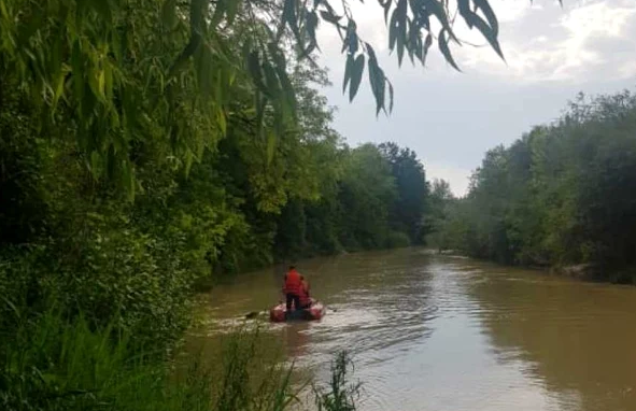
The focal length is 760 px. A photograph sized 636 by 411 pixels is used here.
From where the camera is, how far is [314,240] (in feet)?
202

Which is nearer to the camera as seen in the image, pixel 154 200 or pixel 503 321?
pixel 154 200

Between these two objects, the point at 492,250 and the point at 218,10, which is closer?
the point at 218,10

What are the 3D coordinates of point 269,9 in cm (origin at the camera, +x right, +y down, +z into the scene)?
(-22, -90, 348)

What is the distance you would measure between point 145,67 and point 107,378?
65.4 inches

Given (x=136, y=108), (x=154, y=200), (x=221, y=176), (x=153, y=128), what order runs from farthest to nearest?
(x=221, y=176) > (x=154, y=200) > (x=153, y=128) > (x=136, y=108)

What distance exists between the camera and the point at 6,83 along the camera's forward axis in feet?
17.7

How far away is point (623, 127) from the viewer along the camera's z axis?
30.7 metres

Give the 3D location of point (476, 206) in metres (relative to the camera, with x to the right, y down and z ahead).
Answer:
(11.09, 0.04, 53.13)

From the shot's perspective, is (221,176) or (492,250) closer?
(221,176)

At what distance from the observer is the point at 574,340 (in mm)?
16199

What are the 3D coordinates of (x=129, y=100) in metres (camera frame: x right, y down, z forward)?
(-0.52, -0.29, 2.11)

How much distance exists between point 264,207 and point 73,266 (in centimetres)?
1780

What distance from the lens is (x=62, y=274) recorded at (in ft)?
22.7

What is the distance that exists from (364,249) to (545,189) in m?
35.9

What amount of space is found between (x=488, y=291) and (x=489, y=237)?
2216 cm

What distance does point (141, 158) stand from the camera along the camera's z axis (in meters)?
10.6

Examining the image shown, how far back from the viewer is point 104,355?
12.6 ft

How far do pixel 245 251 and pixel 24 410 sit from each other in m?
34.3

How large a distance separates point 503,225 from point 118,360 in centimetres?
4567

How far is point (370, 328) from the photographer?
18366 millimetres

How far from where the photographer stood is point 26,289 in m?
5.41

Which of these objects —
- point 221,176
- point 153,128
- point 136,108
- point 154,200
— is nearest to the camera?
point 136,108
